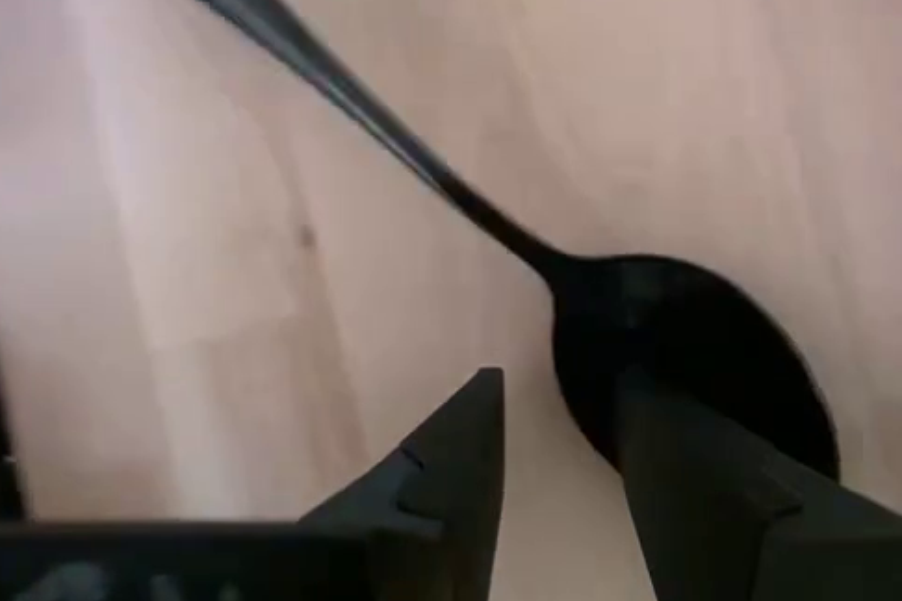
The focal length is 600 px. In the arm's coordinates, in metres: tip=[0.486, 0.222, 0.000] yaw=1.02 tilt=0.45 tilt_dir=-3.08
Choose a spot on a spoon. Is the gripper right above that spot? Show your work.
Spoon: pixel (674, 355)
Going straight down, the gripper lands at: (564, 392)
Gap right in the image ≈ 0.019 m
Gap up in the image ≈ 0.008 m
Image right, in the arm's axes = (cos(yaw), sin(yaw)) = (cos(1.02), sin(1.02)) = (0.523, 0.852)
Image up, in the arm's axes = (-sin(yaw), cos(yaw)) = (-0.852, 0.523)
Move = gap right × image right + gap up × image up = 0.019 × (0.523, 0.852) + 0.008 × (-0.852, 0.523) = (0.003, 0.020) m
New position = tip + move = (0.486, 0.222) + (0.003, 0.020) = (0.489, 0.242) m
Distance to move = √(0.003² + 0.020²) = 0.02022 m
Lined up (within 0.02 m)? 0.02022 ≥ 0.02, so no
